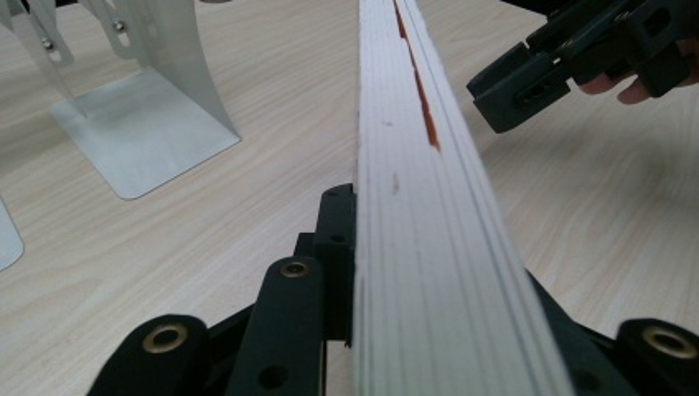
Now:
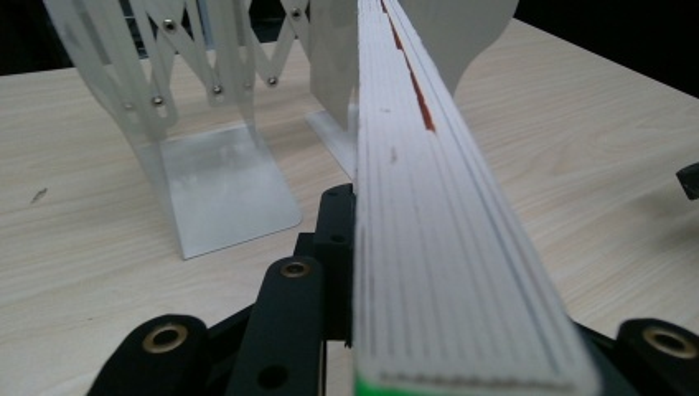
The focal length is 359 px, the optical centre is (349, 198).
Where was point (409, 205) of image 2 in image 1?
moved
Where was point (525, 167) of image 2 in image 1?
[328, 111]
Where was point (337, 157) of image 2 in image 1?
[88, 155]
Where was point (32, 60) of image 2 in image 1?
out of view
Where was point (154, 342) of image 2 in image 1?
on the gripper
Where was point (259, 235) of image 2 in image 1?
out of view
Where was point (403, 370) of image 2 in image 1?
out of view
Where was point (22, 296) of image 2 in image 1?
out of view
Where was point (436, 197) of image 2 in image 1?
moved
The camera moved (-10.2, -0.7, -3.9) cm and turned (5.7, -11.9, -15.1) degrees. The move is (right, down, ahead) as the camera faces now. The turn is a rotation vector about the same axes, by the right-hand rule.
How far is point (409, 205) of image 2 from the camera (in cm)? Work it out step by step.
Same point in image 1: it moved, so can't triangulate
Estimated depth ≈ 6.2 cm
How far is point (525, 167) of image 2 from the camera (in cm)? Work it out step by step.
Same point in image 1: (328, 111)
Lens distortion: small
Without the rotation = (328, 111) rotated by (-5.7, 11.9, 15.1) degrees = (421, 154)
Shift in x = 421 - 525 = -104 px
Pixels from centre = 421 - 349 = 72 px
Depth = (focal length * move right - pixels from centre * move ahead) / shift = (359 * (-10.2) - 72 * (-3.9)) / (-104) = (-3661.8 - (-280.8)) / (-104) = -3381 / (-104) = 32.5 cm
